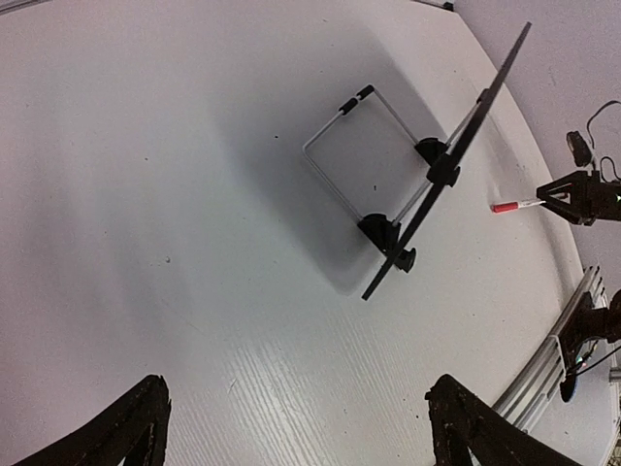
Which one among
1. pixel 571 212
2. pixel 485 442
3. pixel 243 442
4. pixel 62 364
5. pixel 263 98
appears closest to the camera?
pixel 485 442

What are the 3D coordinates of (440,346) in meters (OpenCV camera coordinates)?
(0.161, 0.139, 0.347)

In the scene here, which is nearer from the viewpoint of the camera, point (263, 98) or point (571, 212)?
point (263, 98)

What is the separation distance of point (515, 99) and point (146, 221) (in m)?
0.788

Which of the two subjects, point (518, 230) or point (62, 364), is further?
point (518, 230)

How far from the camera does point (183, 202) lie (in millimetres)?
282

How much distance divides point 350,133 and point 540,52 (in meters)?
0.581

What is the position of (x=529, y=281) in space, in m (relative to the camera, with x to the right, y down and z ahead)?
(0.378, 0.090, 0.455)

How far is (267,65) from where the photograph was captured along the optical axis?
361 millimetres

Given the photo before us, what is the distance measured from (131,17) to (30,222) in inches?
10.55

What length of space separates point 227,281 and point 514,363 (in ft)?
1.418

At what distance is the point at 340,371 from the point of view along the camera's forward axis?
0.966 ft

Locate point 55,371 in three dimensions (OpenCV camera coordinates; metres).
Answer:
(-0.200, 0.117, 0.199)

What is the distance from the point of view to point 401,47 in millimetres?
483

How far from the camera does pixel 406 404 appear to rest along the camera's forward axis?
311 millimetres

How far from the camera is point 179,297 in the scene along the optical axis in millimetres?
259

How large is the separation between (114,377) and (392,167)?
36.7 cm

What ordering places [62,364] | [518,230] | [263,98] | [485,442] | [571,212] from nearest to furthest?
[485,442] → [62,364] → [263,98] → [571,212] → [518,230]

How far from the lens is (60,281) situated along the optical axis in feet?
0.727

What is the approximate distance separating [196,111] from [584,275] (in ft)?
2.768

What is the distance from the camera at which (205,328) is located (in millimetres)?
260

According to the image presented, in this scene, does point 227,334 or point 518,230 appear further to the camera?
point 518,230

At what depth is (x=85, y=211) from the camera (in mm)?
245
